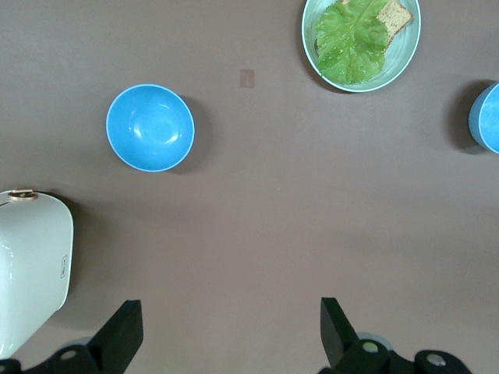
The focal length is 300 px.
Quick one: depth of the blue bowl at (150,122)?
about 51 cm
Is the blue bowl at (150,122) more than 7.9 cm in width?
yes
